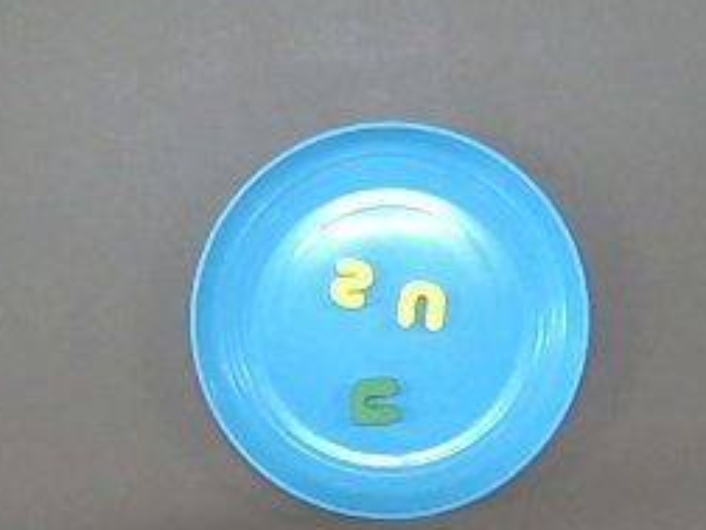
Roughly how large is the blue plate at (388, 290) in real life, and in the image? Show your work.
Physical size ≈ 19.8 cm
Edges: (191, 321), (589, 321)
Size in pixels = 589 - 191 = 398 px
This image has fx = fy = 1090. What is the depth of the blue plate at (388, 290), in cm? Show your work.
Depth = focal length · physical size / size in pixels = 1090 · 19.8 / 398 = 54.2 cm
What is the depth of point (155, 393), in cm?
57.0
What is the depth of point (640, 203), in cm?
55.6
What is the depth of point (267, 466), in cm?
54.9
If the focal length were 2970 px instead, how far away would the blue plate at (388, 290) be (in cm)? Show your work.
Depth = focal length · physical size / size in pixels = 2970 · 19.8 / 398 = 147.8 cm
